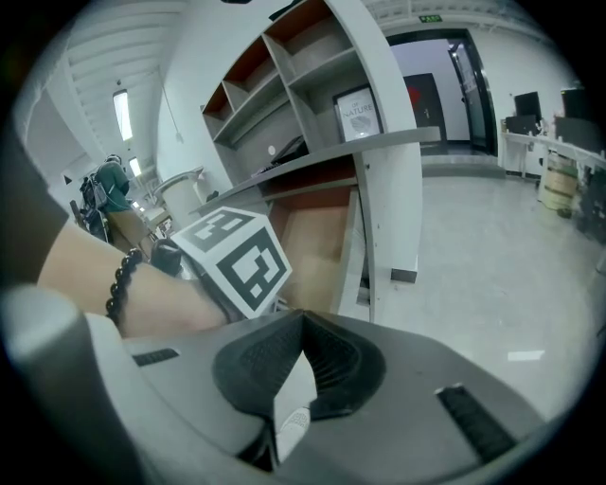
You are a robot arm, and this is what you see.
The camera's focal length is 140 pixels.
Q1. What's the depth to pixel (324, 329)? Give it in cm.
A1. Roughly 7.8 cm

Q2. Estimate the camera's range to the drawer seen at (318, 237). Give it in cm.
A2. Roughly 26.9 cm

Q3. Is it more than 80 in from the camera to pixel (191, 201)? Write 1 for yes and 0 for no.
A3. 0

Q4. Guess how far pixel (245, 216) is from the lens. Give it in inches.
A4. Roughly 4.5 in

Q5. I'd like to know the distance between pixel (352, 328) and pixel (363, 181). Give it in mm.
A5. Roughly 167 mm

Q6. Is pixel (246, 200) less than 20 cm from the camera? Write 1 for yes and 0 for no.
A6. 0

